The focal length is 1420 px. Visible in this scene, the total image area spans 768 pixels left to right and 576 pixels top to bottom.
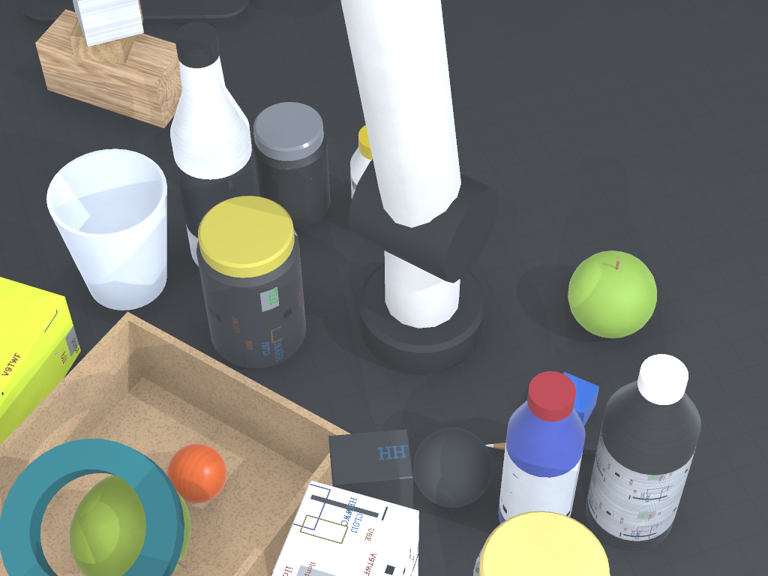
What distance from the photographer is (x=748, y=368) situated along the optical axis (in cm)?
110.2

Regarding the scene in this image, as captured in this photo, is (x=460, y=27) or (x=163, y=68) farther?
(x=460, y=27)

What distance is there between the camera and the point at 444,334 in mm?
1081

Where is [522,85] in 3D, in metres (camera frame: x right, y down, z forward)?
(0.127, -0.185, 1.302)

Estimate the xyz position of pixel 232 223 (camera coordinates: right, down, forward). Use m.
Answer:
(-0.110, -0.047, 1.032)

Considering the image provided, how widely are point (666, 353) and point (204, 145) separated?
0.39m

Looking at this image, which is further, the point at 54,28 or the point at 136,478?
the point at 54,28

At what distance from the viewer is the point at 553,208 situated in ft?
3.96

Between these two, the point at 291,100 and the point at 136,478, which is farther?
the point at 291,100

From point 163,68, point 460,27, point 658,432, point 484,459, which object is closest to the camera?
point 658,432

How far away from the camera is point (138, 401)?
3.556 ft

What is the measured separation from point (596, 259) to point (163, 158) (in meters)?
0.40

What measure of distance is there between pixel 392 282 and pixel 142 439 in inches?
8.71

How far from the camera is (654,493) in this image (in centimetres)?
94.2

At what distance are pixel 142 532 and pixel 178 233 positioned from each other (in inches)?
13.19

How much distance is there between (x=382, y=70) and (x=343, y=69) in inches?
19.09

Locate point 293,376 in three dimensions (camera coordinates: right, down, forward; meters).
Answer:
(-0.070, 0.068, 1.101)

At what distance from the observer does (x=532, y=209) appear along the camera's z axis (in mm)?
1207

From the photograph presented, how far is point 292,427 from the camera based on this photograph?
1010 mm

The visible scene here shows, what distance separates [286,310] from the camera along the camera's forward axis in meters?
1.06

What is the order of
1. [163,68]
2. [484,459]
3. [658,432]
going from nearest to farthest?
[658,432]
[484,459]
[163,68]

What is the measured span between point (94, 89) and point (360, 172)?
0.959 ft

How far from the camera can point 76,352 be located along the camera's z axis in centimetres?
110.9
